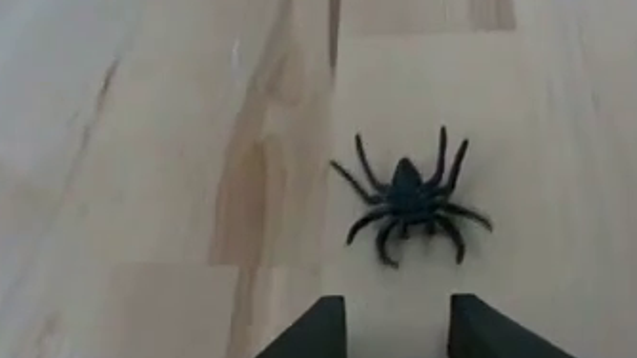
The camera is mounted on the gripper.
To land the fingertips on the black spider near (x=410, y=202), translate the gripper 0.3 centimetres to the right, 1.6 centimetres up and 2.1 centimetres forward.
